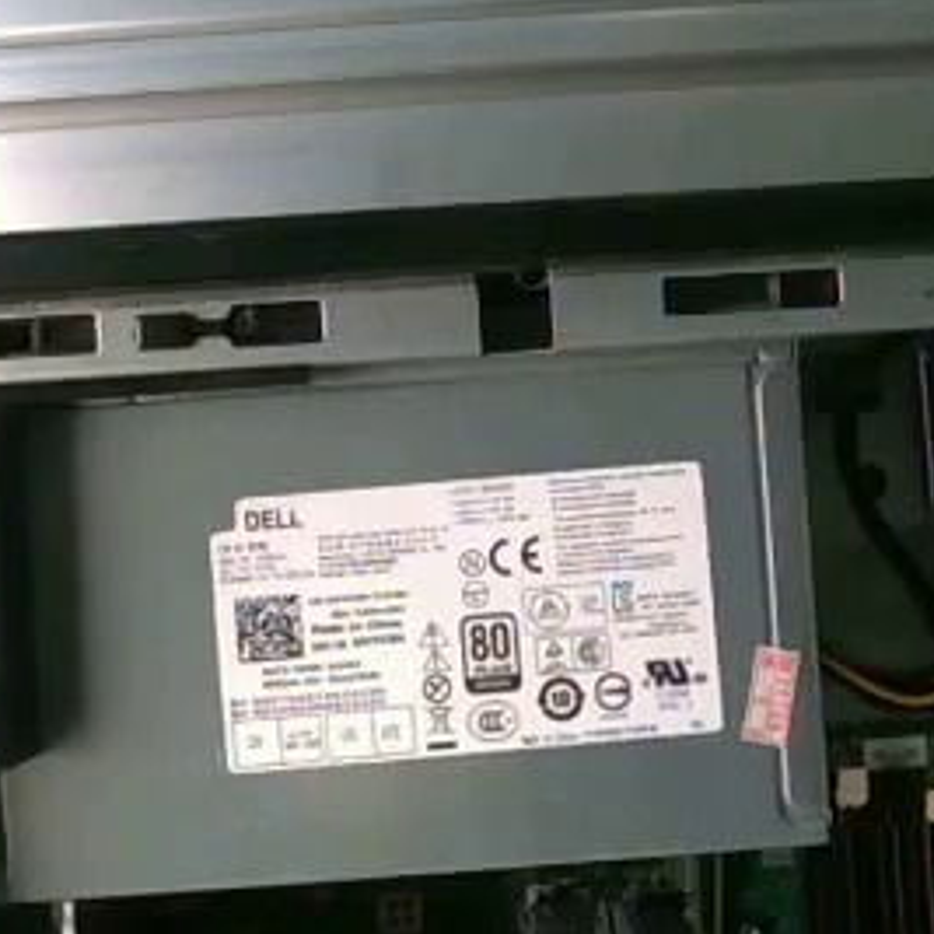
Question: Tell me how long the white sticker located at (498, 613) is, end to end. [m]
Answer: 0.077

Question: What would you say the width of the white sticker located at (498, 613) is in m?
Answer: 0.042

